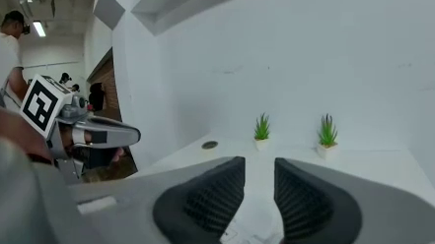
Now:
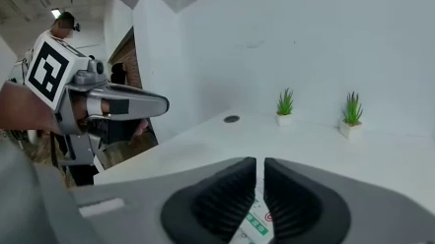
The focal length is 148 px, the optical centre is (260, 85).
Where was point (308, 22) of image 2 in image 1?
[280, 48]
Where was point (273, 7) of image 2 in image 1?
[248, 34]
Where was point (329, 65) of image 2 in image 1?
[302, 89]
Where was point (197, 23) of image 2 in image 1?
[175, 47]
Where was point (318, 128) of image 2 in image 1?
[295, 151]
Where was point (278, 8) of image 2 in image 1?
[252, 35]
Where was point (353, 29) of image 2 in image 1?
[323, 54]
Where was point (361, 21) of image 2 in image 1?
[330, 46]
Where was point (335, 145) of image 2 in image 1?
hidden
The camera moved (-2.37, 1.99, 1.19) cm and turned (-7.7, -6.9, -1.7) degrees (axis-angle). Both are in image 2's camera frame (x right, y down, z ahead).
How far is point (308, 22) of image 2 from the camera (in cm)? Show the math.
Match in image 1: (280, 48)
Lens distortion: too large to triangulate
Depth ≈ 44.1 cm
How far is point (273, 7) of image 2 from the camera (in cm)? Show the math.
Match in image 1: (248, 34)
Lens distortion: too large to triangulate
Depth ≈ 49.1 cm
